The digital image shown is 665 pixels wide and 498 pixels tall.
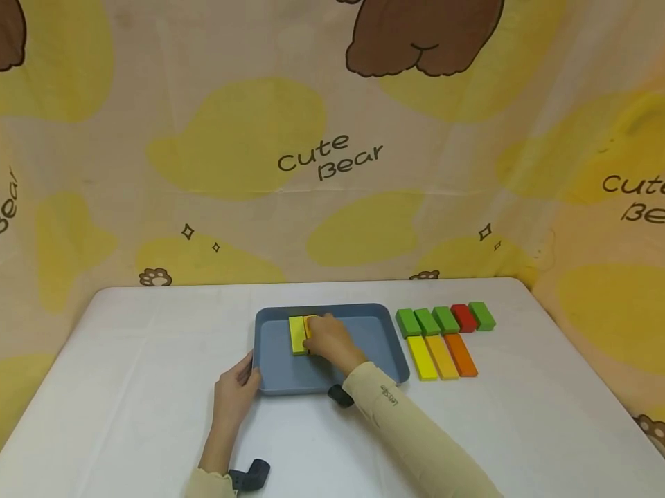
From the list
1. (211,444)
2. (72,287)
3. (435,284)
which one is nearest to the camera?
(211,444)

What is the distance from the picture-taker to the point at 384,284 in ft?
2.620

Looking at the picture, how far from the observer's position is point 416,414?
44.5 cm

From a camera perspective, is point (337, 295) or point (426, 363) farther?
point (337, 295)

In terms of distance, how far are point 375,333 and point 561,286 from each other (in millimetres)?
392

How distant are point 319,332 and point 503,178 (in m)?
0.480

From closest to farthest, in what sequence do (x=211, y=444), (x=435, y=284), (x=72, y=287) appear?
1. (x=211, y=444)
2. (x=72, y=287)
3. (x=435, y=284)

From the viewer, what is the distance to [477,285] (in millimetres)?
810

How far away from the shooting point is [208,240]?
0.661 metres

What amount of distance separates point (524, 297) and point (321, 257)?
0.464 m

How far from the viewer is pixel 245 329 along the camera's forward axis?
0.657 m

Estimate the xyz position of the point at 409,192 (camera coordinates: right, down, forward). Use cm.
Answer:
(14.6, -12.2, 65.2)

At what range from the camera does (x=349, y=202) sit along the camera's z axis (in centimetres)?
65.0

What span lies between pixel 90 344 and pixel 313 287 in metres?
0.483

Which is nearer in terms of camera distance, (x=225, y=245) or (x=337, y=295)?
(x=225, y=245)

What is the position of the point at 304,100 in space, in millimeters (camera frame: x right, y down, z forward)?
(-43, -255, 503)

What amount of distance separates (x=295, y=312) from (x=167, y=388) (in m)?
0.283

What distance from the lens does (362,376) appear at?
0.477 metres

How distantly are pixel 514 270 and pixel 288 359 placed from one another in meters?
0.590

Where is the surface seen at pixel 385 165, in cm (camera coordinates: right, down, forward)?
(9.5, -16.7, 60.3)

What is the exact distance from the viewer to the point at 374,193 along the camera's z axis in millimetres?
643

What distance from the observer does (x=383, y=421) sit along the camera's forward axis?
45.2 centimetres

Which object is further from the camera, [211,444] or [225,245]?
[225,245]
